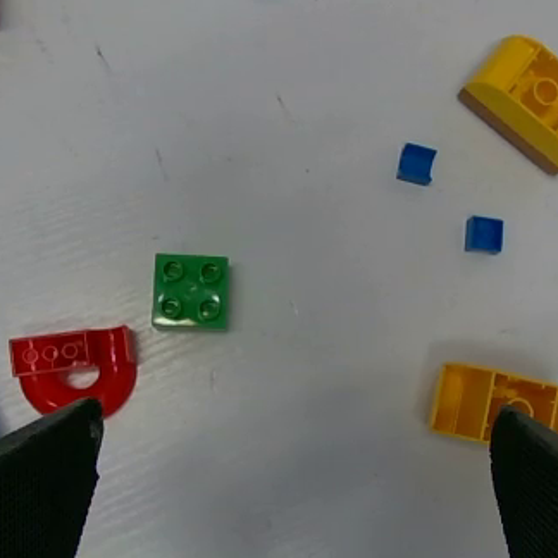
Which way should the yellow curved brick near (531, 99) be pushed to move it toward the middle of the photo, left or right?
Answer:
left
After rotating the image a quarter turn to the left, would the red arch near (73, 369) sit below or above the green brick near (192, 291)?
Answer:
below
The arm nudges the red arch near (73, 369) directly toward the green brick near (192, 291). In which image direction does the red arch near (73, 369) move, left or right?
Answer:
right
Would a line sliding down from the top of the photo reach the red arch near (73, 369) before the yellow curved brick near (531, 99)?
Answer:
no
